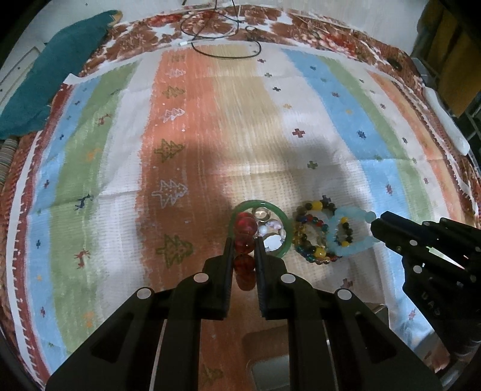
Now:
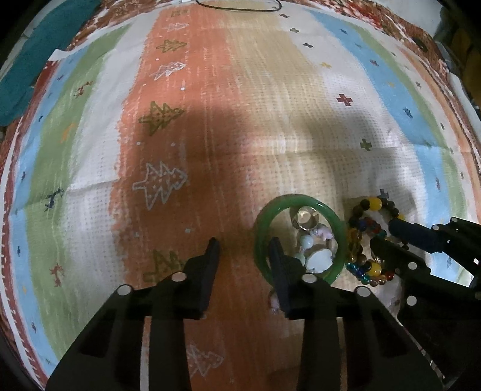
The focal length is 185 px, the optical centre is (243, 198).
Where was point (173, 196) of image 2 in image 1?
[178, 200]
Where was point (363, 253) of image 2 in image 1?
[308, 239]
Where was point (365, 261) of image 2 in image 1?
[309, 246]
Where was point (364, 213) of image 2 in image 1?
[307, 212]
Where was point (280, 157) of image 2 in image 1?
[246, 177]
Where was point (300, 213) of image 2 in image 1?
[258, 211]
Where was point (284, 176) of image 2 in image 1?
[248, 189]
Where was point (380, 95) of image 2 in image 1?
[333, 124]
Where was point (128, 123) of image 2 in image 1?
[147, 153]
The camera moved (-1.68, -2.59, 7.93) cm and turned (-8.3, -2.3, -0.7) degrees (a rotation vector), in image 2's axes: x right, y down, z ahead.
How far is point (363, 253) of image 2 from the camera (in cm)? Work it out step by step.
Match in image 1: (308, 239)
Lens distortion: too large to triangulate
Estimated depth: about 12.8 cm
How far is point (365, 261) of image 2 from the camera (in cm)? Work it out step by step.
Match in image 1: (309, 246)
Lens distortion: too large to triangulate
Estimated depth: about 12.3 cm
